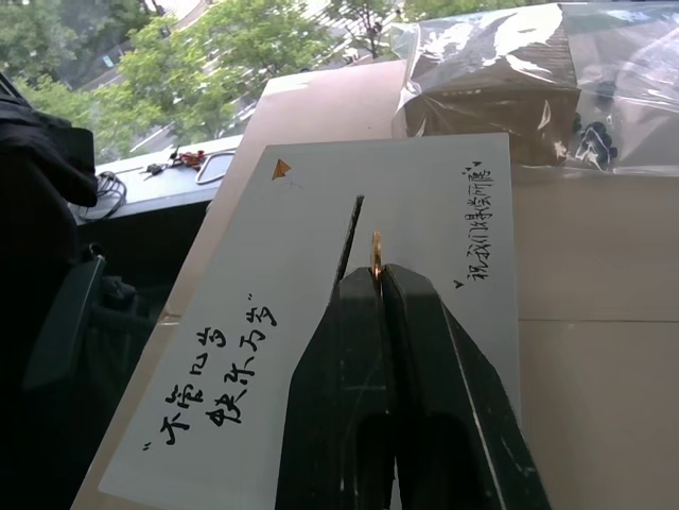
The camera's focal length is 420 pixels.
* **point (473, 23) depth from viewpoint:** 12.5 in.
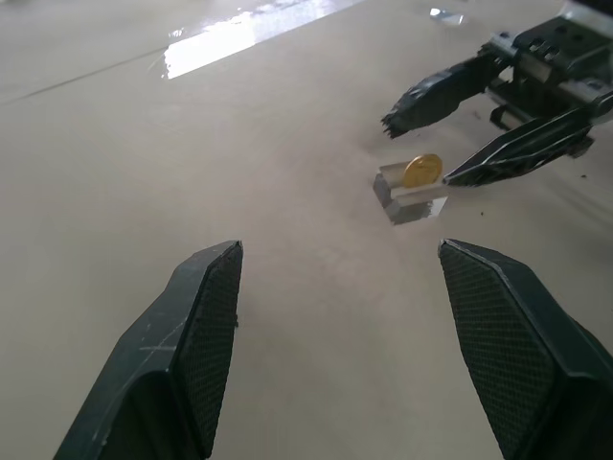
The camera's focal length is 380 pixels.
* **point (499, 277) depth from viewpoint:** 2.9 in.
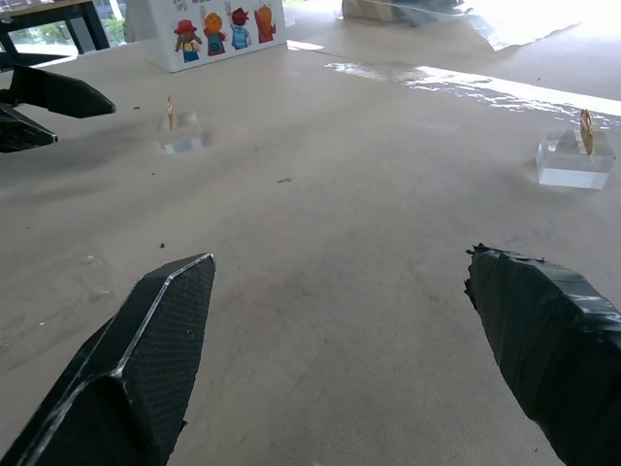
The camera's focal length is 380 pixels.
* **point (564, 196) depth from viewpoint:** 8.2 in.
